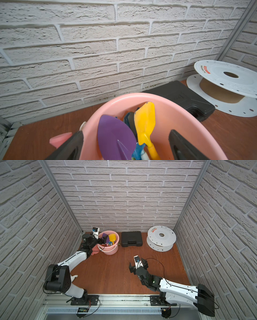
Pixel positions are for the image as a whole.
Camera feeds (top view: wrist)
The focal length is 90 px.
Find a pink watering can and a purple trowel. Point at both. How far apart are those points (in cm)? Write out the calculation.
Pink watering can: pixel (60, 139), depth ≈ 20.5 cm
Purple trowel: pixel (116, 137), depth ≈ 16.6 cm
Offset across the image ≈ 13.7 cm
Depth offset = 20.5 - 16.6 = 3.9 cm
Total distance = sqrt(offset across the image^2 + depth offset^2) = sqrt(13.7^2 + 3.9^2) = 14.2 cm
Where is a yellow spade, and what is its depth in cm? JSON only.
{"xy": [145, 122], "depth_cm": 18.9}
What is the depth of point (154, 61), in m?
0.447
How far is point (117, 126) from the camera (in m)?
0.175
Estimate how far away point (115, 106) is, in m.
0.208
